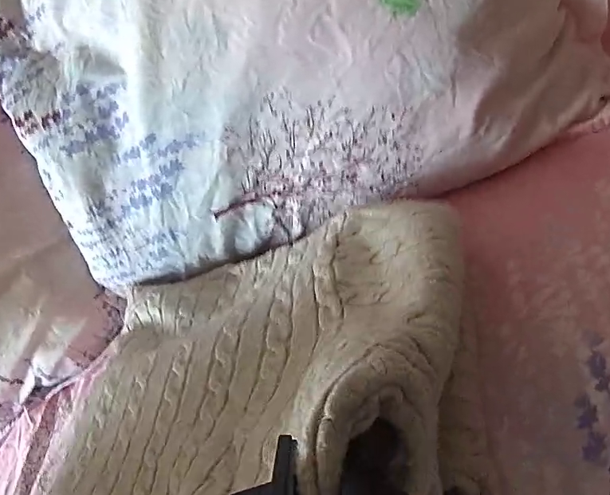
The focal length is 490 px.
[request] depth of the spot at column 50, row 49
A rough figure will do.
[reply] Approximately 32 centimetres.
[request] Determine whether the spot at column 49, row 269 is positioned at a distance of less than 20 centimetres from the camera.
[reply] No.
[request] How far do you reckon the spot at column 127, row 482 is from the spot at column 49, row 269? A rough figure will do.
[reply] Approximately 25 centimetres.
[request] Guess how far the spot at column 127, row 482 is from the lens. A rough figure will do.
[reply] Approximately 21 centimetres.
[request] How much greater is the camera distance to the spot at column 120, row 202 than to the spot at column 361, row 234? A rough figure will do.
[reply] Approximately 8 centimetres.
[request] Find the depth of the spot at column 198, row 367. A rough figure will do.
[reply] Approximately 25 centimetres.
